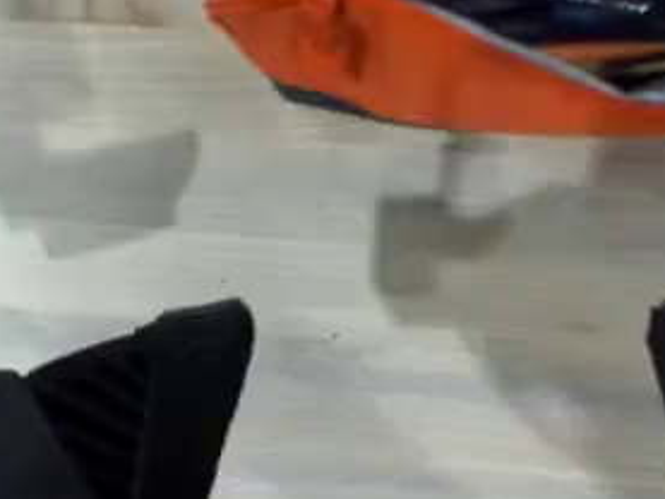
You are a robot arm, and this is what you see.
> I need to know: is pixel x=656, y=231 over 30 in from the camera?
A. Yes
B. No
B
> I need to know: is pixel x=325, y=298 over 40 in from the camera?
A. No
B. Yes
A
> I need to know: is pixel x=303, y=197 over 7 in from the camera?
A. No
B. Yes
B
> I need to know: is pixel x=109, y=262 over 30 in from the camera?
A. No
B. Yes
A
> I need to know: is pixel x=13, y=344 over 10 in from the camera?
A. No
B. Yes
B
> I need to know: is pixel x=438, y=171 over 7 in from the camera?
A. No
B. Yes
B
